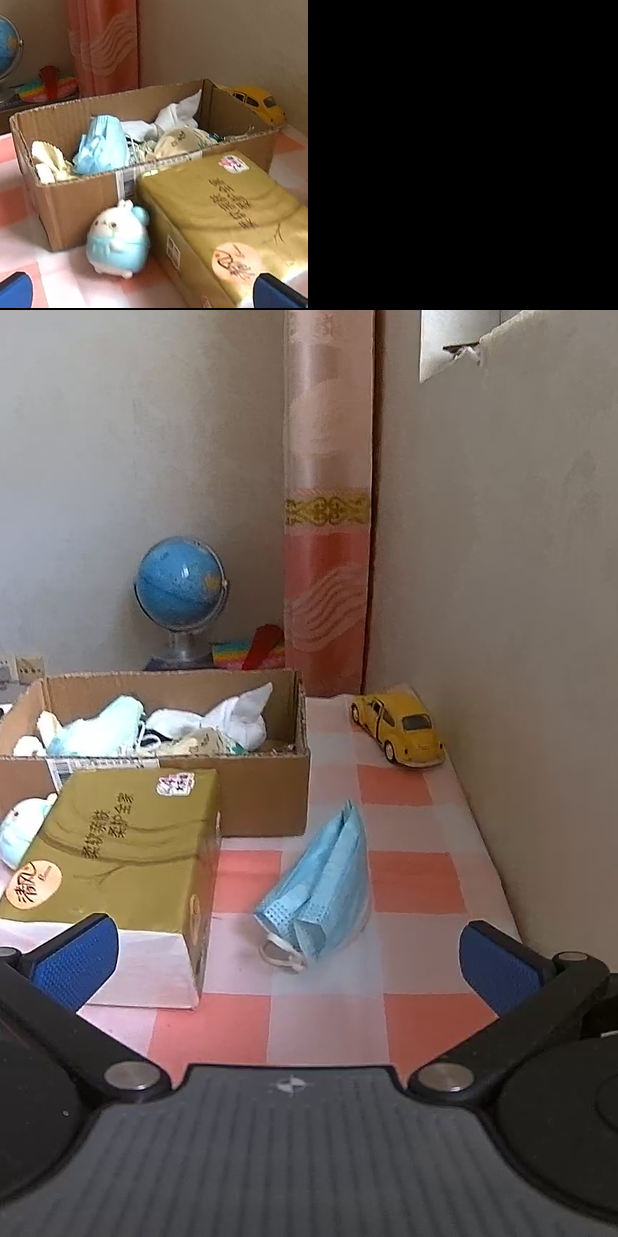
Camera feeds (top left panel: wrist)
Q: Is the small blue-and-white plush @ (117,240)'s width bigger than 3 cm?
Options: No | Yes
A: Yes
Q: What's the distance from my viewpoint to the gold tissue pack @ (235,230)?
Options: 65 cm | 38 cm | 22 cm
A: 22 cm
